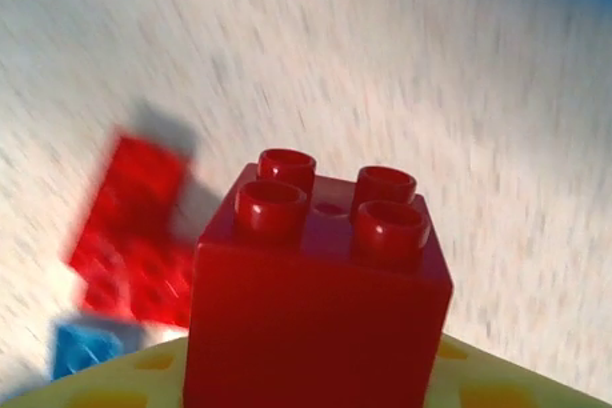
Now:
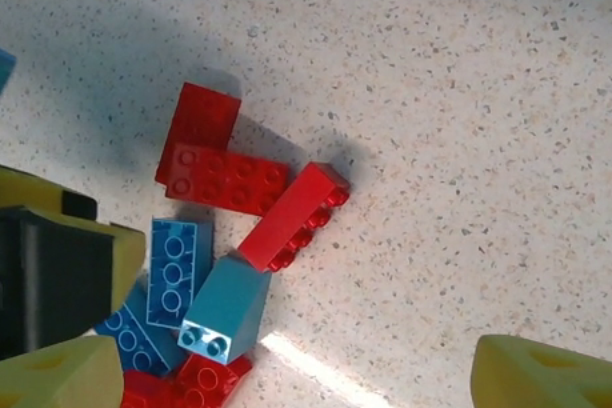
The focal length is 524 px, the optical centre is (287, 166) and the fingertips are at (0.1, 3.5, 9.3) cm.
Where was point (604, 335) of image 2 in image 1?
out of view
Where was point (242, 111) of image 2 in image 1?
[197, 179]
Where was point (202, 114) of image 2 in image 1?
[136, 180]
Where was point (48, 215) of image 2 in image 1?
out of view
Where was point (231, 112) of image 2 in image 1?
[180, 180]
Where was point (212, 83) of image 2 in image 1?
[154, 133]
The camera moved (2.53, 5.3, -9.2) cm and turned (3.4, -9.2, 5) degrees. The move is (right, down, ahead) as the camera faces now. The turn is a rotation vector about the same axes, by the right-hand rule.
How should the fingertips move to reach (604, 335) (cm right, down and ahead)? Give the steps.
Match in image 1: out of view, so can't triangulate
Estimated depth ~ 25.0 cm
Right of the camera ~ 15.4 cm
Down from the camera ~ 8.2 cm
From the fingertips = (right, down, depth) - fingertips = (15.4, 8.2, 25.0) - (0.1, 3.5, 9.3) = (15.3, 4.7, 15.7) cm
Is that point where the fingertips would close? no
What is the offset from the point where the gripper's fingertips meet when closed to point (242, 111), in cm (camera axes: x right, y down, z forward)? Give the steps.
Match in image 1: (197, 179)
Lens distortion: small
Corrected for the turn = (197, 179) rotated by (-3.4, 9.2, -5) degrees = (285, 214)
Parallax in y = 214 - 111 = 103 px
Pixels from centre = 214 - 166 = 48 px
Depth = (focal length * move down - pixels from centre * move ahead) / parallax = (524 * 5.3 - 48 * (-9.2)) / 103 = (2777.2 - (-441.6)) / 103 = 3218.8 / 103 = 31.3 cm
Right of the camera = (x - centre x) * depth / focal length = (242 - 287) * 31.3 / 524 = -2.7 cm
Down from the camera = (y - centre y) * depth / focal length = (111 - 166) * 31.3 / 524 = -3.3 cm
From the fingertips = (right, down, depth) - fingertips = (-2.7, -3.3, 31.3) - (0.1, 3.5, 9.3) = (-2.8, -6.8, 22.0) cm
Is that point where the fingertips would close? no
